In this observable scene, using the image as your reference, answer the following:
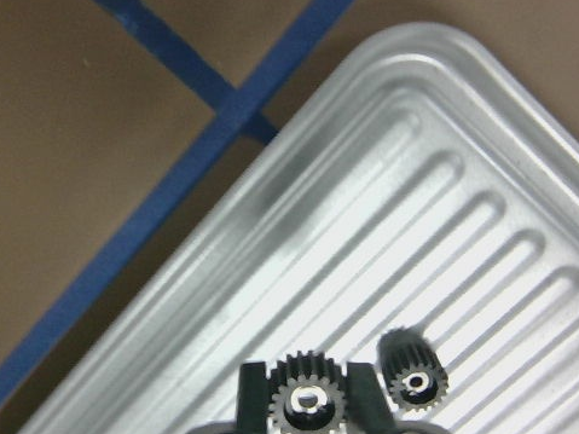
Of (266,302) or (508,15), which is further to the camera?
(266,302)

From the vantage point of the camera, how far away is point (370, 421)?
0.421 feet

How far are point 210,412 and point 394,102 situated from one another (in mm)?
149

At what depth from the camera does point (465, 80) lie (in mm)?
192

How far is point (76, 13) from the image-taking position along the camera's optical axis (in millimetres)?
190

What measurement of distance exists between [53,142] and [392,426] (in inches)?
6.06

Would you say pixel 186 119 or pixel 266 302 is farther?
pixel 266 302

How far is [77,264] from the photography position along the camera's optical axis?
22.0 cm

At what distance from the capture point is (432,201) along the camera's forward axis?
0.694ft

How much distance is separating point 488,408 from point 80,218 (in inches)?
7.29

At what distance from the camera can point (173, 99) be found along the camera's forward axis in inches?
7.88

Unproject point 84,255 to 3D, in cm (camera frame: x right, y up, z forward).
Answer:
(-8.1, -1.5, 21.9)

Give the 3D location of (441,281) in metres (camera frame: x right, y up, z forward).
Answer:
(0.060, -0.025, 0.222)

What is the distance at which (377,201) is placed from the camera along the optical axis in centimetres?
21.1

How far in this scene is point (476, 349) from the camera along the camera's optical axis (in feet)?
0.763

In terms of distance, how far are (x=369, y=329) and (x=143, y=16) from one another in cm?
14.7

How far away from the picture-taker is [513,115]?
0.198 meters

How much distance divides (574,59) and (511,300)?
94 millimetres

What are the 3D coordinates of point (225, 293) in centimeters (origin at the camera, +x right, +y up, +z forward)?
(-2.5, -3.0, 21.9)

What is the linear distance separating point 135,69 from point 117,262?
7.6 cm

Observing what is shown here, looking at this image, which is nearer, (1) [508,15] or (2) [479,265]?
(1) [508,15]
